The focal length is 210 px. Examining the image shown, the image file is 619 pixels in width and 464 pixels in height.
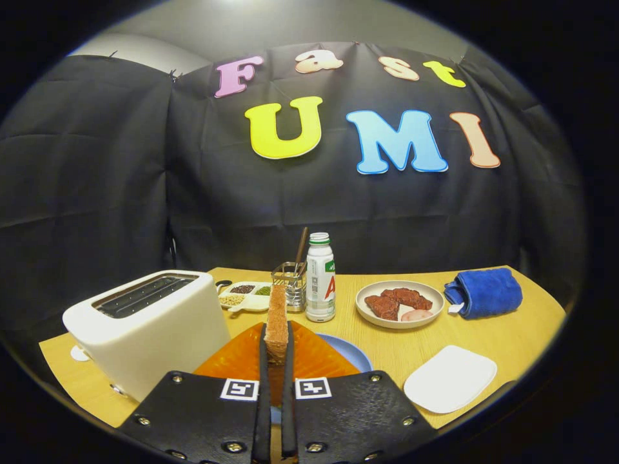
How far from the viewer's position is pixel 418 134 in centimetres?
63.1

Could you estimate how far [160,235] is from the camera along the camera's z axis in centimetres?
74.7

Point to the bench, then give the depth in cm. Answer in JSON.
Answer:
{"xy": [396, 348], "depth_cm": 27.8}

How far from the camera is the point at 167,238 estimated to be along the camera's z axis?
2.618 feet

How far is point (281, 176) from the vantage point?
0.716 metres

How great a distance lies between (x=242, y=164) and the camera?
2.366 ft

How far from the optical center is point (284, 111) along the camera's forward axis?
2.279 feet

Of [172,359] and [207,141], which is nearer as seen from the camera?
[172,359]

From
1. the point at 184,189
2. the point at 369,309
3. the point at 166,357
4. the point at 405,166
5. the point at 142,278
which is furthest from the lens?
the point at 184,189

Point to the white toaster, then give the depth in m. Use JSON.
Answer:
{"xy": [151, 328], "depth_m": 0.133}

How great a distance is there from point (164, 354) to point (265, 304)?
1.045 feet

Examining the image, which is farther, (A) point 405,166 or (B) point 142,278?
(A) point 405,166

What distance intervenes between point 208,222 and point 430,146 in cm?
95.1

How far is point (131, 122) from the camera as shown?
1.667 ft

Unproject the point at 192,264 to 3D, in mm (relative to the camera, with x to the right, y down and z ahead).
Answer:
(-518, 168, 813)

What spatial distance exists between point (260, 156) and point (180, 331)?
711mm

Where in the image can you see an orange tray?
(242, 357)

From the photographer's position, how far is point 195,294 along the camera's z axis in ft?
0.679

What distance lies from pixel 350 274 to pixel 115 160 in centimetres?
102.8

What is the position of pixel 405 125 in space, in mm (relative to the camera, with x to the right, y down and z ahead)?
(389, -467, 635)
